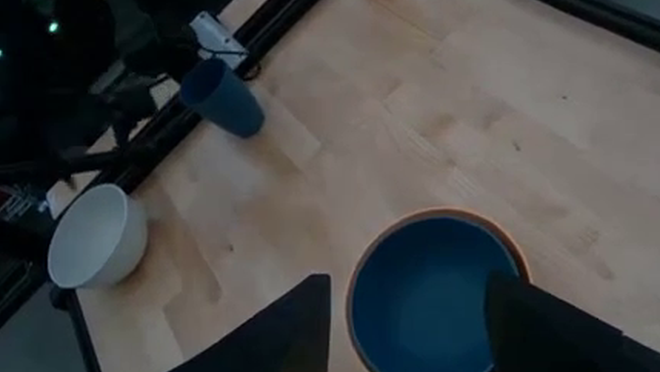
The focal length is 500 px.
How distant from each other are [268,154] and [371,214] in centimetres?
20.1

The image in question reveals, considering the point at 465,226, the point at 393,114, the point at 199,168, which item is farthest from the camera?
the point at 199,168

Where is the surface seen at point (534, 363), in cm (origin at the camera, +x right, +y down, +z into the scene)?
(3.3, 2.8, 7.7)

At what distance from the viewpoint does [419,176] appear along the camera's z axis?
55.9 centimetres

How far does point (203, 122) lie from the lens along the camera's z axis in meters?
0.806

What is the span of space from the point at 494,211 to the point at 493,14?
26.5 centimetres

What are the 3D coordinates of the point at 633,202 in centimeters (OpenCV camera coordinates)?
(27.1, 1.4, 43.2)

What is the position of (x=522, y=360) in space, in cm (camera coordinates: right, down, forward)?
(3.3, 3.0, 8.2)

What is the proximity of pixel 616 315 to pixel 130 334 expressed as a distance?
58.7cm

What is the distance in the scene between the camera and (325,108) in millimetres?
684

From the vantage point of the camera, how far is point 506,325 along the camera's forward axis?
8.9 centimetres

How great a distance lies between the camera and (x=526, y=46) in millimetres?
565

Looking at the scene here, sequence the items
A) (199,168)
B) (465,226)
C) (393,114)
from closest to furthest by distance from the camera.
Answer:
(465,226) → (393,114) → (199,168)

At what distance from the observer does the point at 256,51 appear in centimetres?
79.9

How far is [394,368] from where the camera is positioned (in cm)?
40.8

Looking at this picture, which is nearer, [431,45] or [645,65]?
[645,65]

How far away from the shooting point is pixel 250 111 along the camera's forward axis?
0.704m

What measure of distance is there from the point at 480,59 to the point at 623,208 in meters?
0.246

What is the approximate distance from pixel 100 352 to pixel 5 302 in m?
0.265

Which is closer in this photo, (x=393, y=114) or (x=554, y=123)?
(x=554, y=123)

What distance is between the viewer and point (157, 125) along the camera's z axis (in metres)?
0.832

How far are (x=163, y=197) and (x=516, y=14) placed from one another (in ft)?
1.813
